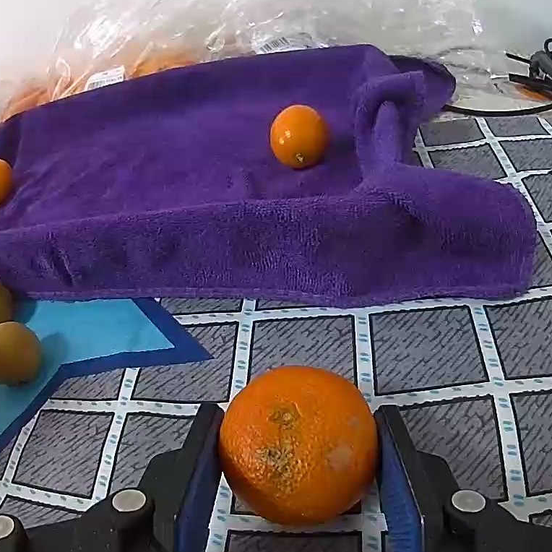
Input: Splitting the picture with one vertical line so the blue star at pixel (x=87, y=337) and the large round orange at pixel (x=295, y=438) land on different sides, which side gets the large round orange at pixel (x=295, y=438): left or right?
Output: Right.
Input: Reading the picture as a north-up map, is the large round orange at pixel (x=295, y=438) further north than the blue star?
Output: No.
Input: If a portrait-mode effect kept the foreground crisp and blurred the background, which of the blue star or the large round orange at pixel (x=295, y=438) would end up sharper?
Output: The large round orange.
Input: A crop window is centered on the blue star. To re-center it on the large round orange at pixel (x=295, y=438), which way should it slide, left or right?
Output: Right.
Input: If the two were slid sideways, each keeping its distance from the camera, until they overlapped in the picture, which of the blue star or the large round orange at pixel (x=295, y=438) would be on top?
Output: The large round orange.
